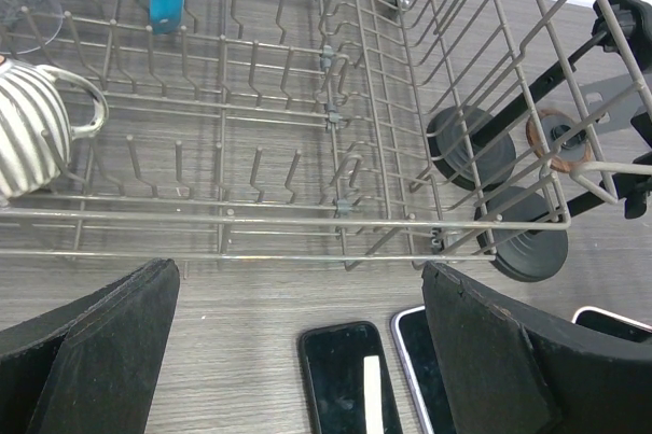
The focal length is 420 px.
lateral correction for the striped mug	Left: 17.3 centimetres.
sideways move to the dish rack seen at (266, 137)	Left: 3.8 centimetres.
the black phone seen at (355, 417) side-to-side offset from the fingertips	Right: 4.2 centimetres.
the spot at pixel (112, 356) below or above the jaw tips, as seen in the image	Below.
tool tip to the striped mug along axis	12.3 centimetres.
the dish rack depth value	43.6 centimetres.
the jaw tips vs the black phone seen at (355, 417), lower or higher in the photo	Higher.
